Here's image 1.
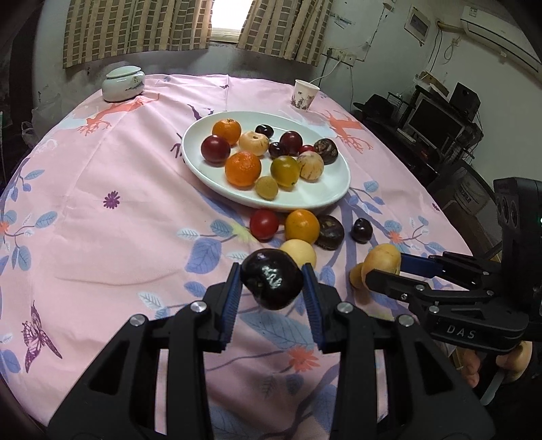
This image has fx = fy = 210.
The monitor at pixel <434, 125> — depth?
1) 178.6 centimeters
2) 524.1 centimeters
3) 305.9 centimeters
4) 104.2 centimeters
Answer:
4
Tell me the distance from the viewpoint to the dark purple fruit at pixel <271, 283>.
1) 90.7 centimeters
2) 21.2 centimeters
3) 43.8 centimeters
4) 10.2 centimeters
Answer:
4
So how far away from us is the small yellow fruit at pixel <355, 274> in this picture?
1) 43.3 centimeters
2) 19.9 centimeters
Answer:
2
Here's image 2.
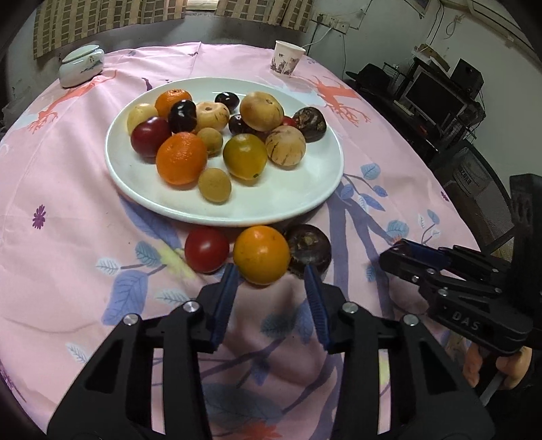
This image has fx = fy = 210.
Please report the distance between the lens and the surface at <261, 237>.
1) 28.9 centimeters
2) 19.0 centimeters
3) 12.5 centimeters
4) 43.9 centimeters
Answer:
3
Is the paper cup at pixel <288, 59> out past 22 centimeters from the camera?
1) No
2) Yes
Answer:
2
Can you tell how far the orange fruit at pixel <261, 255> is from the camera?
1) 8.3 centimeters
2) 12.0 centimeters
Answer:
2
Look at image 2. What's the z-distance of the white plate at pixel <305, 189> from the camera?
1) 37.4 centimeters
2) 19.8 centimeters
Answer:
2
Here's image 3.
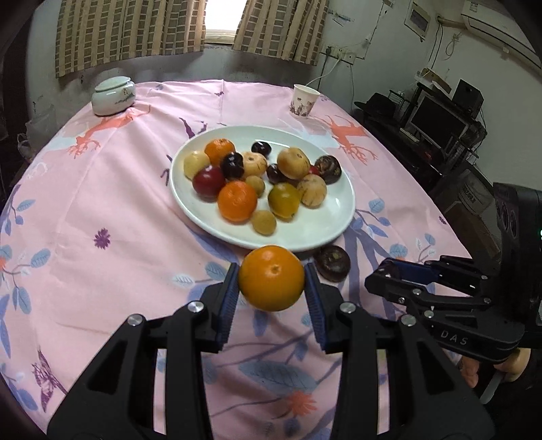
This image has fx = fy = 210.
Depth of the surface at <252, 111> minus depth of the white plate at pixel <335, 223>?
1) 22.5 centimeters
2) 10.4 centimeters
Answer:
1
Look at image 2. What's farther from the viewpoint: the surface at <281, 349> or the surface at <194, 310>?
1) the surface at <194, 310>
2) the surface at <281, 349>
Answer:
2
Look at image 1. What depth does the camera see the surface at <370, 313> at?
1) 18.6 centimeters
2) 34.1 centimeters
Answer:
1
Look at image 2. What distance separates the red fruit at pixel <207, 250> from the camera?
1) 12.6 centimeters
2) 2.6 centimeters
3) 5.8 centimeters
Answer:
1
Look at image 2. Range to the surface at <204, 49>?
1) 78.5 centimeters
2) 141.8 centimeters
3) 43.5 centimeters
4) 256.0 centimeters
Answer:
3
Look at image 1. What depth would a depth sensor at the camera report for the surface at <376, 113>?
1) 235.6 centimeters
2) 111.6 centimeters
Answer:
2
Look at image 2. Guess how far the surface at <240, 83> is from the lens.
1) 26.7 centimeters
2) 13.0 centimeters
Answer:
1
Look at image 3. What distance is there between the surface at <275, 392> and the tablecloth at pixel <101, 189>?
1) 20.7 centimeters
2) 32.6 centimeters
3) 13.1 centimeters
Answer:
2
